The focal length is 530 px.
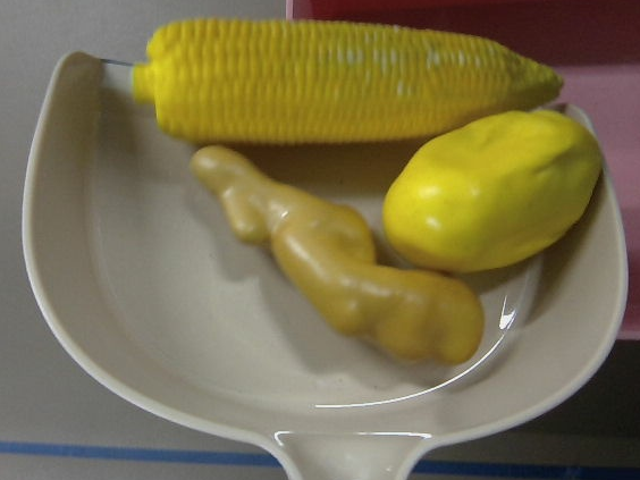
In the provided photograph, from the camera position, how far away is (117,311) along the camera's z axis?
8.02 inches

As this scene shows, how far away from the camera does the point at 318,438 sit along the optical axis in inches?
6.00

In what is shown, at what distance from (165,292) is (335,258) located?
0.074 m

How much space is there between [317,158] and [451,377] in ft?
0.360

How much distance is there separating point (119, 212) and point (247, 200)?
0.059 meters

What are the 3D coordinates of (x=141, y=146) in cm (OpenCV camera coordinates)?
(-7.9, -4.1, 23.1)

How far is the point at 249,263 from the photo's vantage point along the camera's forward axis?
22.0cm

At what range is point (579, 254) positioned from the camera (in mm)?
210

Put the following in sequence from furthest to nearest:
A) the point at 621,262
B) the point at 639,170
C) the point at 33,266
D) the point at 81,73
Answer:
the point at 639,170
the point at 81,73
the point at 621,262
the point at 33,266

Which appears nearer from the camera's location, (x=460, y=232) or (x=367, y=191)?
(x=460, y=232)

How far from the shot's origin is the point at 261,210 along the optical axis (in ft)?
0.669

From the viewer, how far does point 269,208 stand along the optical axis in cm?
20.3

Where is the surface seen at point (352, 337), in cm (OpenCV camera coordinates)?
(1.3, 3.9, 21.0)

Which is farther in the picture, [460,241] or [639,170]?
[639,170]

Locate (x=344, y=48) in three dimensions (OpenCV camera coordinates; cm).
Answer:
(1.0, -7.6, 21.0)

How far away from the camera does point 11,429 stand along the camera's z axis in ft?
1.365

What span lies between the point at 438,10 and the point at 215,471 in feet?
1.224

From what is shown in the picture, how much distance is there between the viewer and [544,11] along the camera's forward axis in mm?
369

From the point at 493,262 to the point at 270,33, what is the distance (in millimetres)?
125

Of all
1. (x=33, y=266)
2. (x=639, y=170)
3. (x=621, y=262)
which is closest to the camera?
(x=33, y=266)

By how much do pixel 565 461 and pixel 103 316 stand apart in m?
0.323

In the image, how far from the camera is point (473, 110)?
0.721 feet

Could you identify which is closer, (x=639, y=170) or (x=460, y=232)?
(x=460, y=232)
